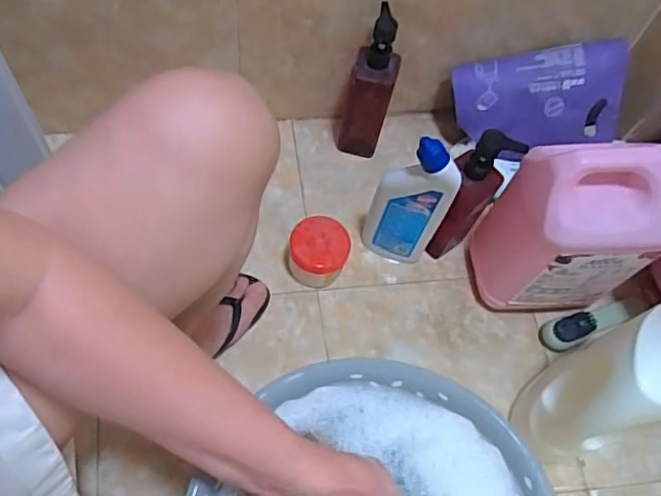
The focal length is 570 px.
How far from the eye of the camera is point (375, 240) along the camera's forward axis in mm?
721

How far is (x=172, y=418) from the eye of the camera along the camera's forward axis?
317 mm

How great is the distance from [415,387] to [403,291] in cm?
25.3

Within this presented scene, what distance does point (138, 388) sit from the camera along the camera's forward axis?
1.005 feet

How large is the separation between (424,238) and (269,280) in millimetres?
197

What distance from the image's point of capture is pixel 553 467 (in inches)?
25.77

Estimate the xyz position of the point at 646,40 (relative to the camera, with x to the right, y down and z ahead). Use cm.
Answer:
(35.9, -23.5, 71.3)

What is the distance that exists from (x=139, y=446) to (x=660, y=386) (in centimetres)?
50.4

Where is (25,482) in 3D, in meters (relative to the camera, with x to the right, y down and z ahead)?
(-0.206, 0.158, 0.361)

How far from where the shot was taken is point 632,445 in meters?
0.680

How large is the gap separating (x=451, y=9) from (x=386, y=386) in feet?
1.387

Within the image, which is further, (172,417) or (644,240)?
(644,240)

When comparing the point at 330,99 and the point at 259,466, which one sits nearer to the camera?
the point at 259,466

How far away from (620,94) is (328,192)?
360 mm

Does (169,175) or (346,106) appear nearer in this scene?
(169,175)

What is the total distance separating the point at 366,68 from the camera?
0.660m

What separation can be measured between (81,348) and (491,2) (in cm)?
57.3

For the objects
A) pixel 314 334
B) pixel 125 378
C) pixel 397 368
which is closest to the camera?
pixel 125 378

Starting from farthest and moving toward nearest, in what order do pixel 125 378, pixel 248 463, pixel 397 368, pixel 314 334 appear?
pixel 314 334
pixel 397 368
pixel 248 463
pixel 125 378

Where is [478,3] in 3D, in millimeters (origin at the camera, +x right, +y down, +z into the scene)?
(157, -261, 659)

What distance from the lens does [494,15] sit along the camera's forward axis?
67.6 centimetres

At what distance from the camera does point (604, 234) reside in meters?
0.571

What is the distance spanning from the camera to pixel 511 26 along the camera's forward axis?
0.690 m
